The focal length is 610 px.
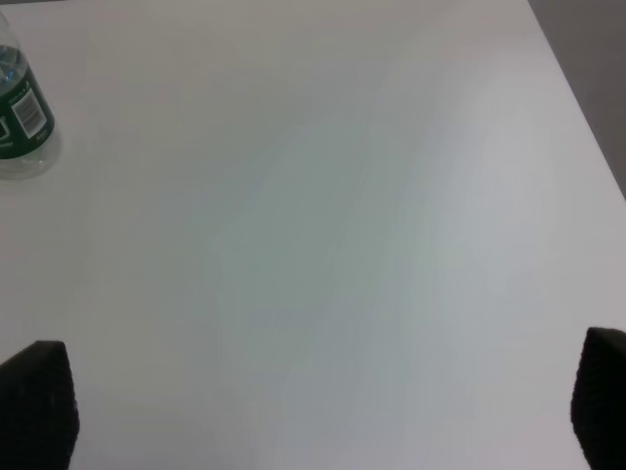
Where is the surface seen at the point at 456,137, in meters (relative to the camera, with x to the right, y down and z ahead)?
(0.113, -0.077, 0.482)

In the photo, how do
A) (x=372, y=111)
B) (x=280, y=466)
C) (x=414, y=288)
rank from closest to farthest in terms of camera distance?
(x=280, y=466), (x=414, y=288), (x=372, y=111)

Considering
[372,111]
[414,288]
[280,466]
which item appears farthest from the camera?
[372,111]

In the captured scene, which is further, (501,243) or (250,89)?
(250,89)

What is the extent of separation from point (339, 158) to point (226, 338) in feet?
0.560

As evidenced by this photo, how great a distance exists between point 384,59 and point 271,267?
0.787 feet

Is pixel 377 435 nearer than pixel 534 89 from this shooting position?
Yes

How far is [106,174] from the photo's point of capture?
1.488 feet

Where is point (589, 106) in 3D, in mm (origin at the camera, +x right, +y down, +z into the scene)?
(403, -188, 900)

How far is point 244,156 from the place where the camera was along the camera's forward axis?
0.467m

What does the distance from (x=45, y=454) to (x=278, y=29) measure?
1.672 feet

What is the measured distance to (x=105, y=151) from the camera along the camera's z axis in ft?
1.535

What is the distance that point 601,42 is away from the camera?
2.710 ft

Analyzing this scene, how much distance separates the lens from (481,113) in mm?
499

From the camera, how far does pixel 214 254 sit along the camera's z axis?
41.1 centimetres

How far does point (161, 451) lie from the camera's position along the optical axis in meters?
0.331

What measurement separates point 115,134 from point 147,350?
0.194 meters

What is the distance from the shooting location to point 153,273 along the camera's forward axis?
0.401 meters

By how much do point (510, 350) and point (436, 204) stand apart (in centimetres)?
11.9

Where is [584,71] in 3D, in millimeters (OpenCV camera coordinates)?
(378, -228, 859)

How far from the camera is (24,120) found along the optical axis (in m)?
0.392

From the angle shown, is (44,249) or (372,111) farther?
(372,111)

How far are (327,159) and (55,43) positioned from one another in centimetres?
27.7
